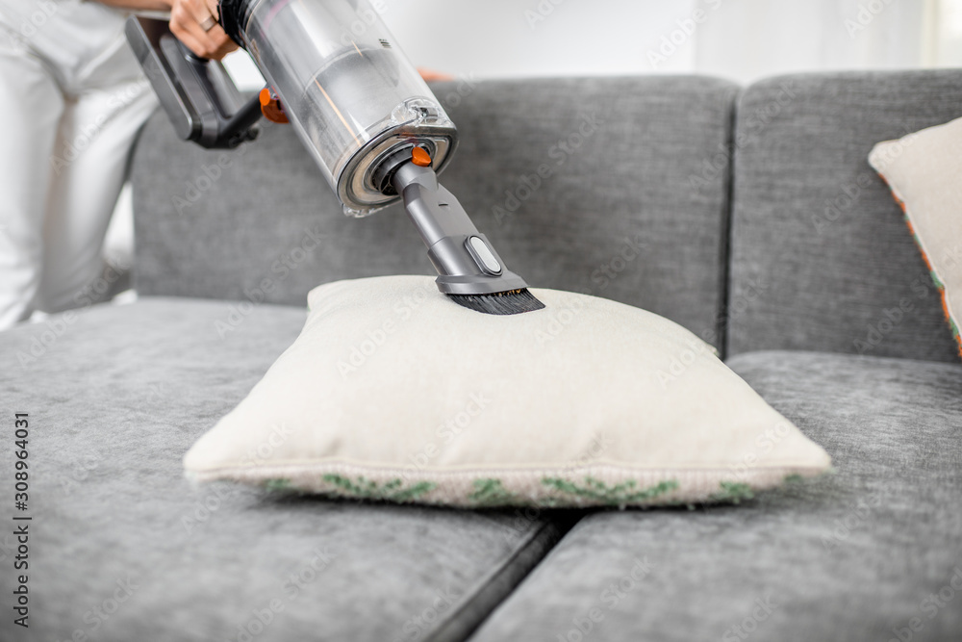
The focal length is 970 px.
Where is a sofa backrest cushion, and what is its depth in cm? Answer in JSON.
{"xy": [508, 178], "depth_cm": 118.8}
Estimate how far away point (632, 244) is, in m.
1.151
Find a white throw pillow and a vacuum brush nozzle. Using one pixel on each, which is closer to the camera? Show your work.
White throw pillow: pixel (501, 406), depth ≈ 67.9 cm
Vacuum brush nozzle: pixel (457, 243), depth ≈ 82.4 cm
Depths: 67.9 < 82.4
Closer to the camera: white throw pillow
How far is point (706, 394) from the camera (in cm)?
69.0
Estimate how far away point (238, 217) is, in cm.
132.0
